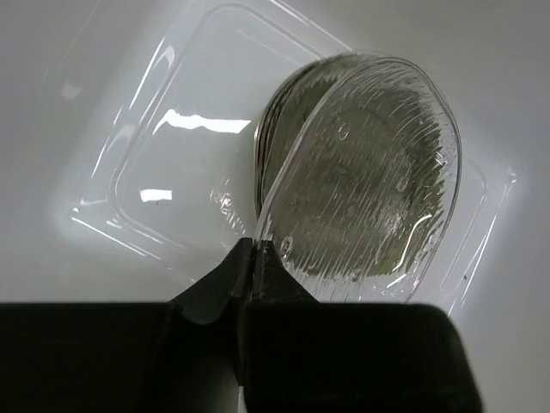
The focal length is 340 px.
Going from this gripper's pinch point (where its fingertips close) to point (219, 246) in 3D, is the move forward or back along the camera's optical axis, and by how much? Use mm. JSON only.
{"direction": "forward", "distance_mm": 129}

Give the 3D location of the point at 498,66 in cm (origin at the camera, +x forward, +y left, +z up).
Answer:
(33.0, -22.8, 14.2)

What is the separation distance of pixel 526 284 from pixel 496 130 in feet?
0.545

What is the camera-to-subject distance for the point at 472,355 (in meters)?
0.343

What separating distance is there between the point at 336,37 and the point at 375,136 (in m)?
0.140

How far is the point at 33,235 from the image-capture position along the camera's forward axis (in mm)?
249

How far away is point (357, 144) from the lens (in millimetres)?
188

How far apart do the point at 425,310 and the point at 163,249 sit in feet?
0.839

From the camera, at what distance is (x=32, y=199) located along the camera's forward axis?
0.809 ft

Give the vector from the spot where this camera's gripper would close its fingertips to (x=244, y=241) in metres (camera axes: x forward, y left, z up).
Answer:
(-0.010, 0.005, 0.004)

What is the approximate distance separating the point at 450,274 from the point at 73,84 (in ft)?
1.213

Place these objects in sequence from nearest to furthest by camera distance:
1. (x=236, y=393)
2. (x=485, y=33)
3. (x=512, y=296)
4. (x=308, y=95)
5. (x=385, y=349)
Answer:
(x=385, y=349), (x=236, y=393), (x=308, y=95), (x=485, y=33), (x=512, y=296)

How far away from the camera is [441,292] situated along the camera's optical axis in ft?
1.081

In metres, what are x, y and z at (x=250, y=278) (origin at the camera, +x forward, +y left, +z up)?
(0.098, 0.005, -0.020)

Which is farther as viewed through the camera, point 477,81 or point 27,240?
point 477,81

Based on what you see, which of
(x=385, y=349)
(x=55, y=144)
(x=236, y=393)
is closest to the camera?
(x=385, y=349)

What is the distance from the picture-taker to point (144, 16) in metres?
0.250

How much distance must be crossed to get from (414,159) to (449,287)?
0.188 meters

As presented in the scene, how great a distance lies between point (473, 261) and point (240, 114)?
0.270 m

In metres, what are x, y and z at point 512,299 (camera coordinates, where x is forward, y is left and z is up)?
(0.351, -0.257, -0.095)

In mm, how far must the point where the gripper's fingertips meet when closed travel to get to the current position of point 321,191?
57

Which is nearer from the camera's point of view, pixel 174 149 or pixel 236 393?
pixel 236 393

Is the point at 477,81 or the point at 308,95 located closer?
the point at 308,95

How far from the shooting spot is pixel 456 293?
13.12 inches

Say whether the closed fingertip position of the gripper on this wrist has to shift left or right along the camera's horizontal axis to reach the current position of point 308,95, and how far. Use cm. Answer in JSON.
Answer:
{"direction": "right", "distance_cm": 2.8}

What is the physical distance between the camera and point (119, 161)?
0.847 ft

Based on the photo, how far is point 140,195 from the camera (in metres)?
0.263
